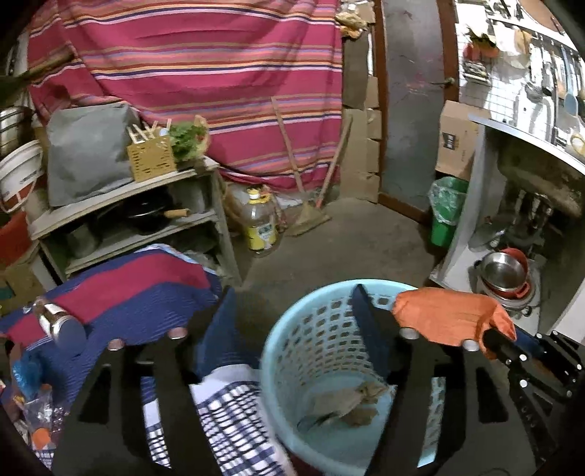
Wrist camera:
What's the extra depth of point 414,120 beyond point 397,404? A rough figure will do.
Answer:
110 centimeters.
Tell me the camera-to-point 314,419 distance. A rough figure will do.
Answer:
28 centimeters.
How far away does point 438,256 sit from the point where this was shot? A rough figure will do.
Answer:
110 centimeters.
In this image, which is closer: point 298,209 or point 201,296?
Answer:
Point 201,296.
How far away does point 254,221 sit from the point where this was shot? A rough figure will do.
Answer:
109 centimeters.
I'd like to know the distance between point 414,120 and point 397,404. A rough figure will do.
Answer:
152 centimeters.
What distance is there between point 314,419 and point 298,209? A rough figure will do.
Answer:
125 centimeters.
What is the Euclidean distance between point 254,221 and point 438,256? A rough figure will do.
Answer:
104 centimeters.
